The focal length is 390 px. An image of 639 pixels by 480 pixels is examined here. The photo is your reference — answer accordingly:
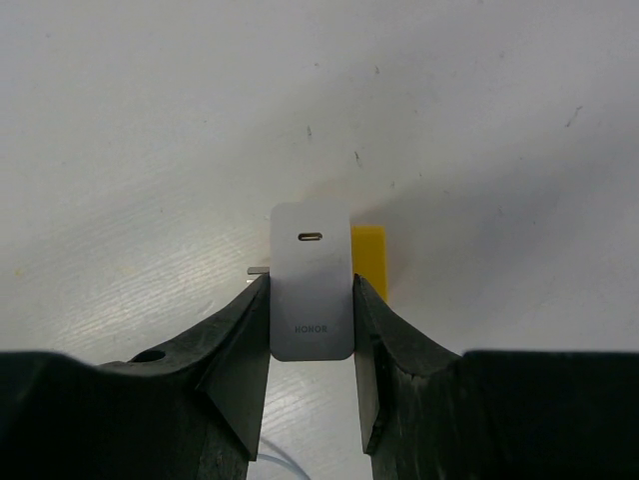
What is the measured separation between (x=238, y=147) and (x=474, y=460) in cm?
24.9

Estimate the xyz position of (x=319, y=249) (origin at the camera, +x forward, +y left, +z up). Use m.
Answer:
(0.136, 0.003, -0.004)

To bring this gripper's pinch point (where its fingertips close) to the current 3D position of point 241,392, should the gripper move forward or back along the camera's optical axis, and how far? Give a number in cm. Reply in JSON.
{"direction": "back", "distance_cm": 5.4}

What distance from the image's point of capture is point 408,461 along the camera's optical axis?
0.062m

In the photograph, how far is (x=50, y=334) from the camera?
0.840ft

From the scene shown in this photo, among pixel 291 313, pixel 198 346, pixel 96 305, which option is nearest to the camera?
pixel 198 346

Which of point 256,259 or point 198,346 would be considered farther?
point 256,259

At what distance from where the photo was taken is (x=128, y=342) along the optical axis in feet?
0.842

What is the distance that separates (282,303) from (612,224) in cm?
24.9

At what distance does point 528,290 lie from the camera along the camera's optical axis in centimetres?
26.2

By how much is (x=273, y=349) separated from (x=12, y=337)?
0.747ft

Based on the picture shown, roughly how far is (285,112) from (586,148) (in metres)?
0.206

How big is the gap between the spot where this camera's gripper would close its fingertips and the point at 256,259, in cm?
11.8

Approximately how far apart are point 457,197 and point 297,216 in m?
0.159

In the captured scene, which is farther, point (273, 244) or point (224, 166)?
point (224, 166)

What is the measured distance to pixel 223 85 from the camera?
260mm

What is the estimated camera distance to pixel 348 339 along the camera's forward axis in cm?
13.3

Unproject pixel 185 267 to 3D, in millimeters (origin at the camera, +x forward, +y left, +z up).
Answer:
(258, 94, -19)

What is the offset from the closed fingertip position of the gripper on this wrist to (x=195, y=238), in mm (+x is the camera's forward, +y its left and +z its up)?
(109, 82, 18)

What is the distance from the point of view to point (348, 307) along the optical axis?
13.3cm

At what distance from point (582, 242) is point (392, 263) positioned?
0.130m

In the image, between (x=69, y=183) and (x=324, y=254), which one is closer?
(x=324, y=254)

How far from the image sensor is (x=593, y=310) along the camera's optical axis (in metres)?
0.263

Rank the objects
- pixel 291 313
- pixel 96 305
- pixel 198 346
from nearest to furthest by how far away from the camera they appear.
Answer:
pixel 198 346
pixel 291 313
pixel 96 305

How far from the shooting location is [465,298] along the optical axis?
0.261m

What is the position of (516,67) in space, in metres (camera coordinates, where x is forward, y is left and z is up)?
(0.264, -0.128, 0.116)

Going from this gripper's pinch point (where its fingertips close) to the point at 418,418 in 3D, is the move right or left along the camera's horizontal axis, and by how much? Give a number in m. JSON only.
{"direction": "right", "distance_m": 0.017}
